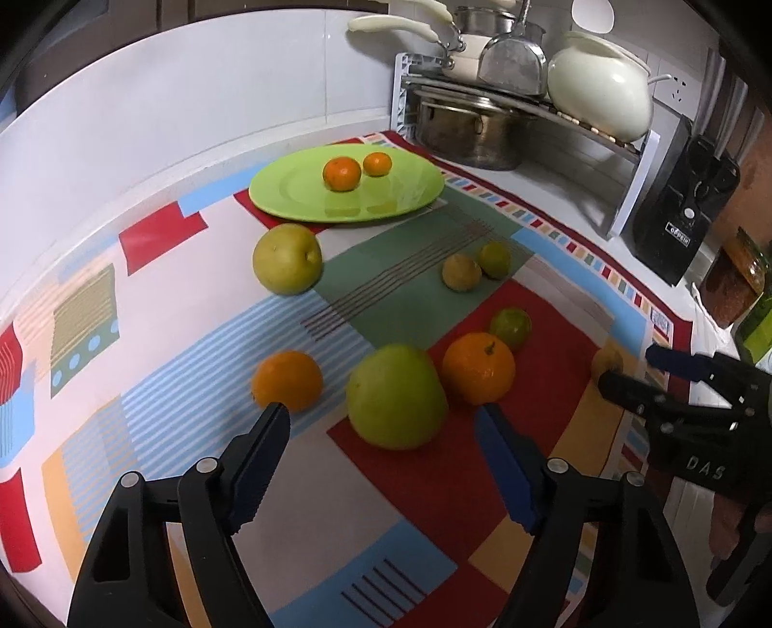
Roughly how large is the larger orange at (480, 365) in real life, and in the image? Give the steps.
Real span ≈ 3.7 cm
Opposite edges: (458, 395), (502, 338)
Span in pixels = √((502 - 458)² + (395 - 338)²) = 72 px
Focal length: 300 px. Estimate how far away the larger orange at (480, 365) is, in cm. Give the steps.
Distance from the camera = focal length · real span / span in pixels = 300 · 3.7 / 72 = 15.4 cm
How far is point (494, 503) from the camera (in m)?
0.125
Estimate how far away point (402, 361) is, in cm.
12.5
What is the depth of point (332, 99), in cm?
35.0
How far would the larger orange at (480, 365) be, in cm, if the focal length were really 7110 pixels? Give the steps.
Distance from the camera = focal length · real span / span in pixels = 7110 · 3.7 / 72 = 365.4 cm
